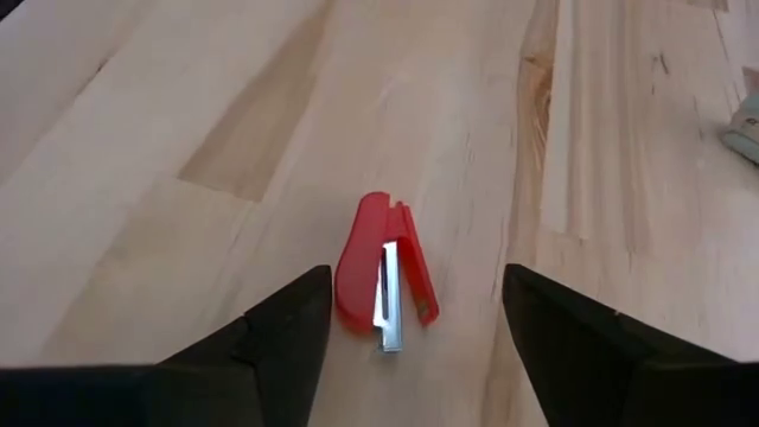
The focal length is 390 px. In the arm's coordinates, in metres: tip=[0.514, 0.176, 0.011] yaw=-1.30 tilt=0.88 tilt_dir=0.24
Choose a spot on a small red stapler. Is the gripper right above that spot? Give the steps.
Small red stapler: pixel (382, 276)
Spot straight below the gripper: (422, 286)
Offset right in the picture ≈ -0.012 m
Offset up in the picture ≈ 0.000 m
Picture right, in the arm's axes = (cos(yaw), sin(yaw)) = (cos(-1.30), sin(-1.30)) = (0.267, -0.964)
Picture up, in the arm's axes = (-sin(yaw), cos(yaw)) = (0.964, 0.267)
Move = offset right × picture right + offset up × picture up = -0.012 × (0.267, -0.964) + 0.000 × (0.964, 0.267) = (-0.003, 0.012) m
Goal = tip + move = (0.514, 0.176) + (-0.003, 0.012) = (0.511, 0.188) m
Length of the move = √((-0.003)² + 0.012²) = 0.012 m
Lined up (within 0.02 m)? 0.012 < 0.02, so yes
